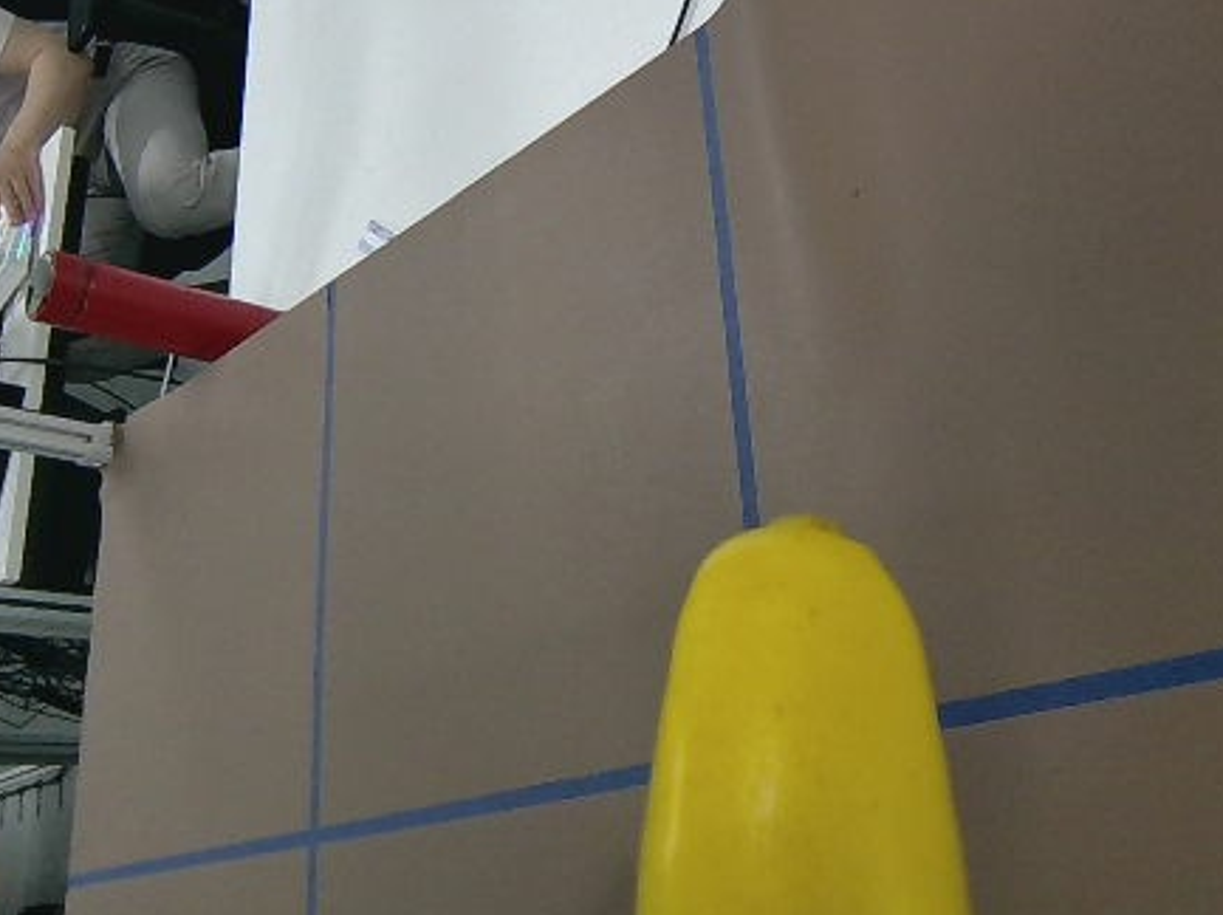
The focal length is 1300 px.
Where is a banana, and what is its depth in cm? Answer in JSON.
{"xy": [800, 905], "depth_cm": 14.1}
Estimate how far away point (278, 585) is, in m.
0.948
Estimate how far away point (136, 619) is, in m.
1.107
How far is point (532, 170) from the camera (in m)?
0.835
